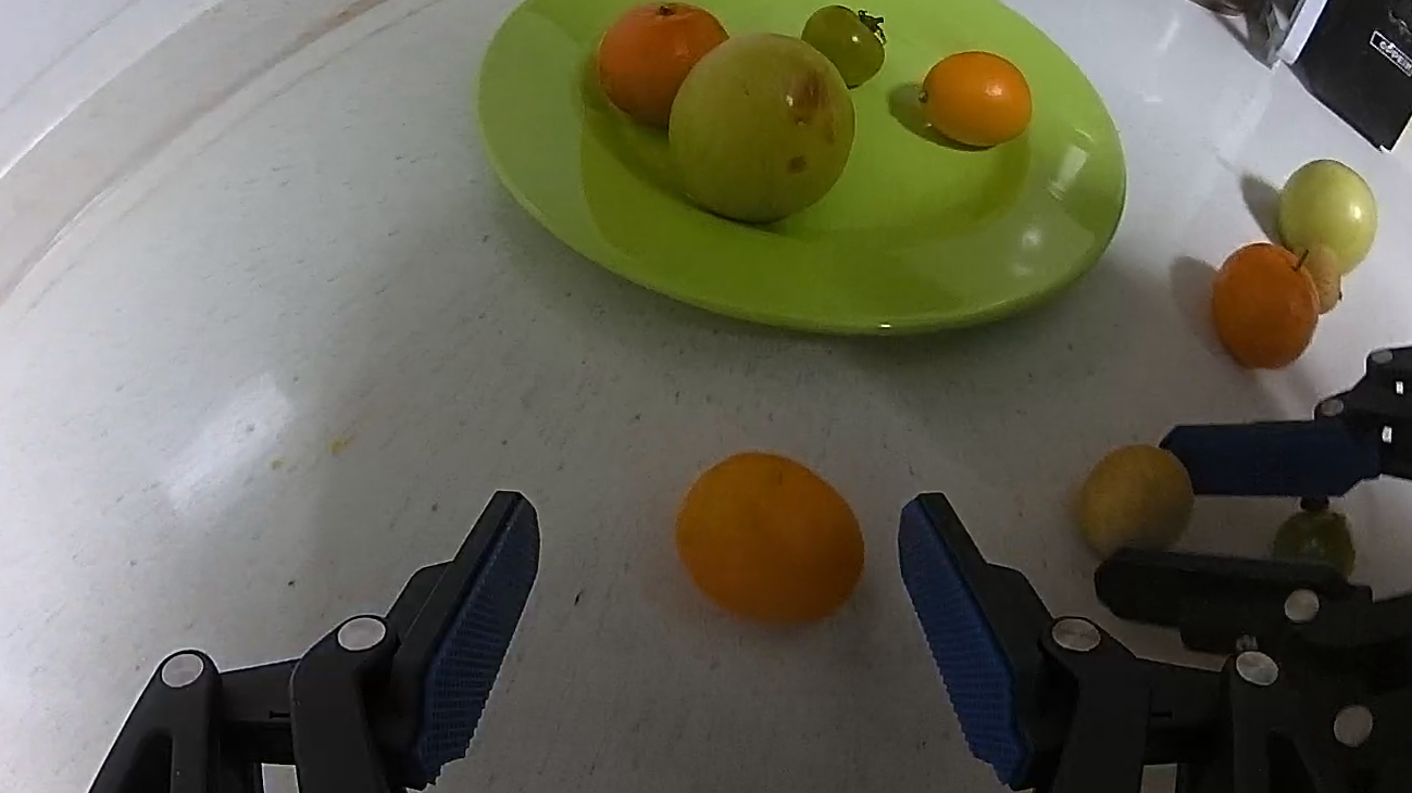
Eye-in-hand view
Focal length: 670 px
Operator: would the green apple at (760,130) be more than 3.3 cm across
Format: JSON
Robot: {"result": true}
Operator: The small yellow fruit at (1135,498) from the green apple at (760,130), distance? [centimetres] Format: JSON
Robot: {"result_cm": 12.0}
